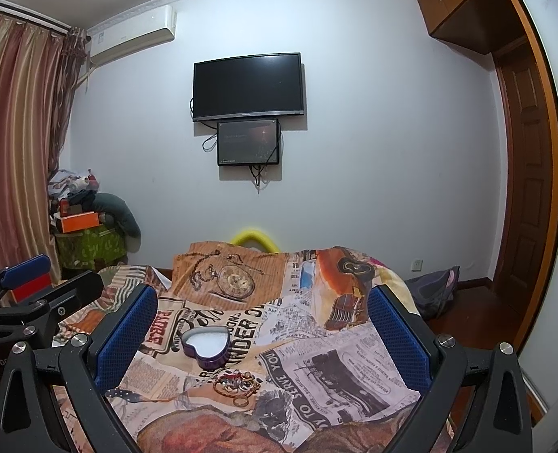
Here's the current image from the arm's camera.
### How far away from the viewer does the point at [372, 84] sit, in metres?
1.407 m.

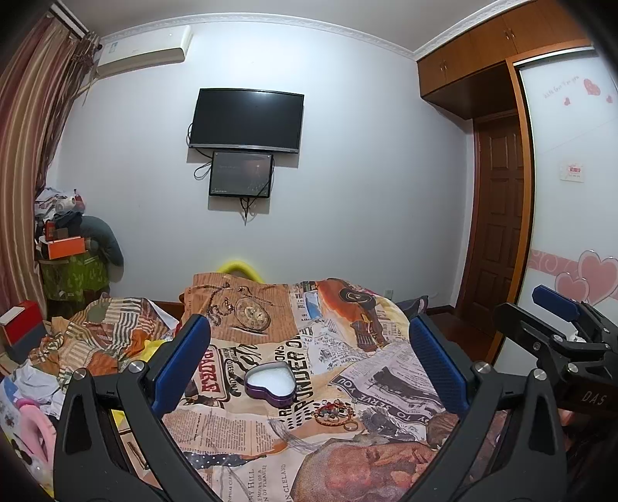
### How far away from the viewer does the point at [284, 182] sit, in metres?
1.551 m.

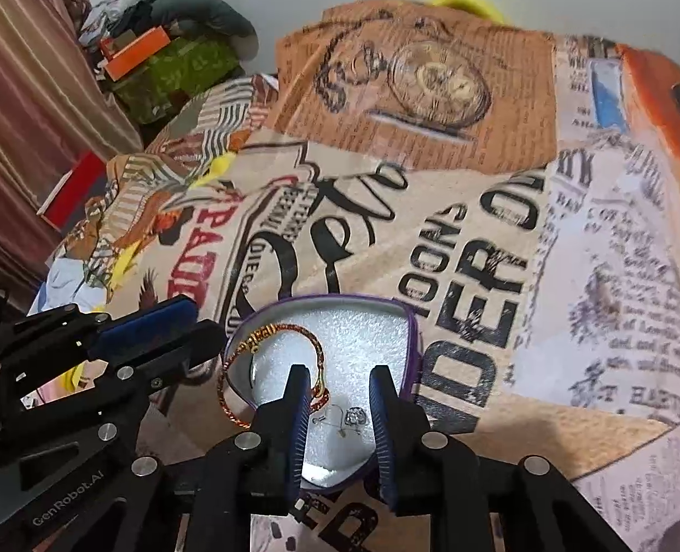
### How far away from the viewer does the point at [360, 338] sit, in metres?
0.166 m.

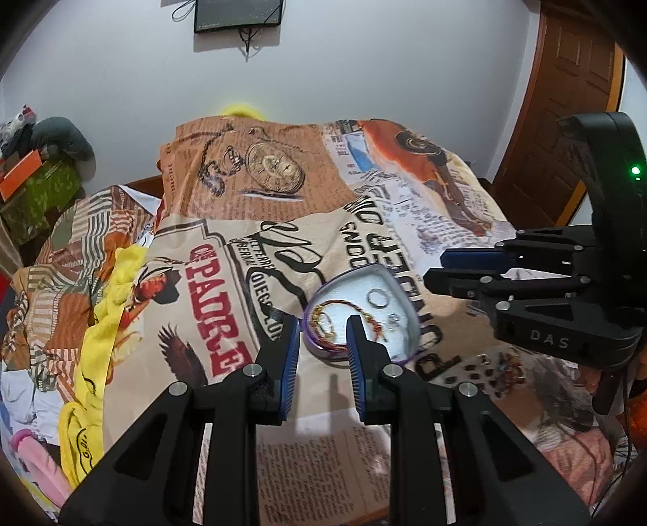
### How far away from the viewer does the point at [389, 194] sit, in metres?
0.387 m.

